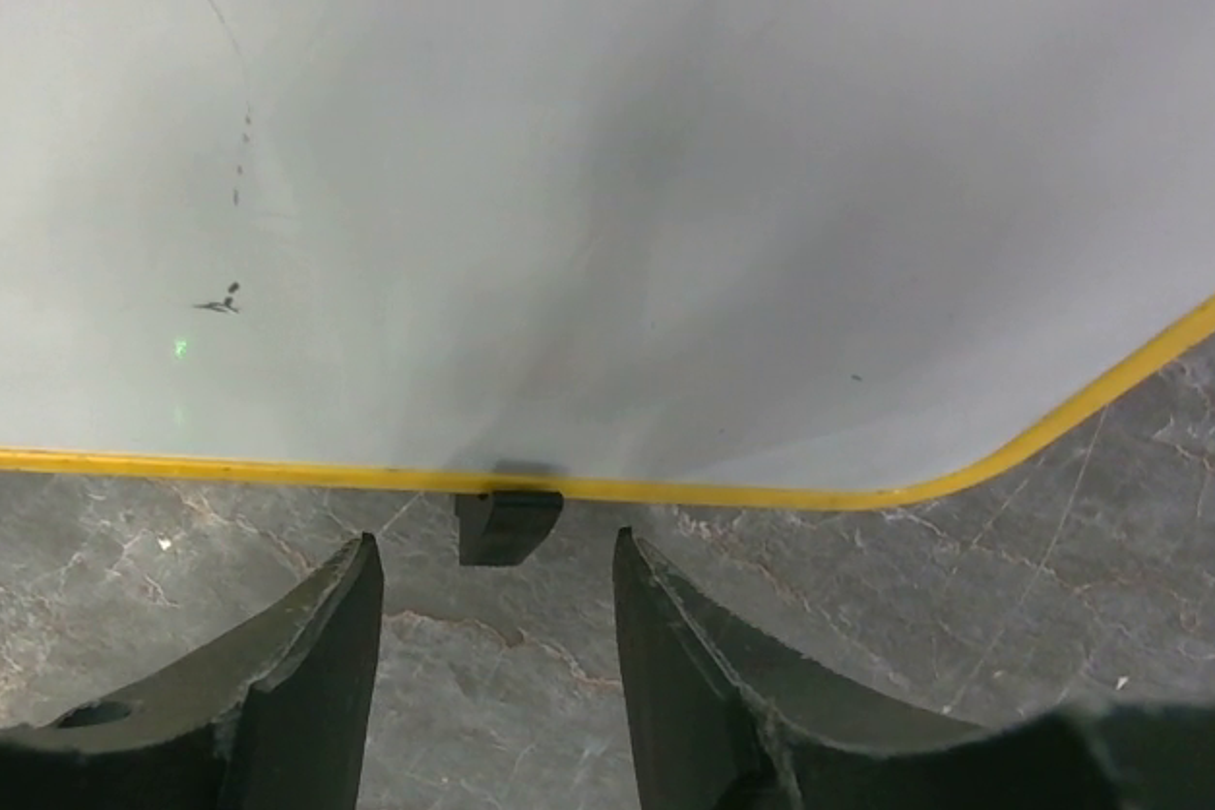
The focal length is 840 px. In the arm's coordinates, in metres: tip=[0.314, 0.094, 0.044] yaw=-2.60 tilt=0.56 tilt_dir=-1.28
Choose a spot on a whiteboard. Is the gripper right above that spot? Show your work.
Whiteboard: at (731, 239)
Where the gripper would land: (487, 518)
Offset right in the picture ≈ 0.030 m
Offset up in the picture ≈ 0.056 m
Picture right, in the arm's axes = (cos(yaw), sin(yaw)) = (cos(-2.60), sin(-2.60)) = (-0.857, -0.516)
Picture up, in the arm's axes = (-sin(yaw), cos(yaw)) = (0.516, -0.857)
Move = offset right * picture right + offset up * picture up = 0.030 * (-0.857, -0.516) + 0.056 * (0.516, -0.857) = (0.003, -0.063) m
New position = tip + move = (0.314, 0.094) + (0.003, -0.063) = (0.317, 0.031) m
Distance to move = sqrt(0.003^2 + (-0.063)^2) = 0.063 m
Lined up (within 0.02 m)? 0.063 >= 0.02, so no
